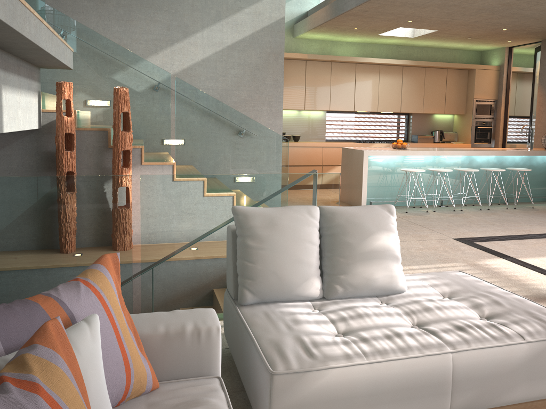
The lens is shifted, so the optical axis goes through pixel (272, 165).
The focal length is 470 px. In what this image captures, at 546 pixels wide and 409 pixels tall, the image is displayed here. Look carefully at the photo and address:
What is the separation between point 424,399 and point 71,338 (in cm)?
143

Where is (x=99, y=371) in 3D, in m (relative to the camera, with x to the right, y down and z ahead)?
(-0.46, 0.55, 1.26)

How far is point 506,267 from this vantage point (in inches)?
174

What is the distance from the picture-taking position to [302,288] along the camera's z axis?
2433 millimetres

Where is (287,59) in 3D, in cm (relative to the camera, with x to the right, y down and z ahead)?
(28, -201, 898)

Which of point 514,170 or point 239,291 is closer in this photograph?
point 239,291

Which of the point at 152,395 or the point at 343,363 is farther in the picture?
the point at 343,363

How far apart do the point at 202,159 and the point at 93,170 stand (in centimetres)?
111

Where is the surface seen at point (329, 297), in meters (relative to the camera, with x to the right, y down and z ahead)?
(0.30, 0.71, 2.50)

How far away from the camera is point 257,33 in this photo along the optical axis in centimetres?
647

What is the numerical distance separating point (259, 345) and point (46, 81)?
377 cm

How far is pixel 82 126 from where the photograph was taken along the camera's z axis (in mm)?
4747

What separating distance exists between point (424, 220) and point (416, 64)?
13.6 ft

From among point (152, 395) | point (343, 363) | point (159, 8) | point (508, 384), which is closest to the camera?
point (152, 395)

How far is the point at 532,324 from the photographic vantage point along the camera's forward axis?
86.5 inches

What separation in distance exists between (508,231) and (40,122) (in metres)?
5.51

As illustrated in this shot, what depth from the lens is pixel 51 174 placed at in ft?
15.2

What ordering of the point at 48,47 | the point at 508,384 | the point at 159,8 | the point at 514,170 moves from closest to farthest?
the point at 508,384 → the point at 48,47 → the point at 159,8 → the point at 514,170

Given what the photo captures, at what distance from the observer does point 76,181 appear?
9.16 feet

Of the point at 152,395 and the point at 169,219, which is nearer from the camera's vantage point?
the point at 152,395

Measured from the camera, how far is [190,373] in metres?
1.71

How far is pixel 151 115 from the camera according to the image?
194 inches

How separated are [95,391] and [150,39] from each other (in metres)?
5.48
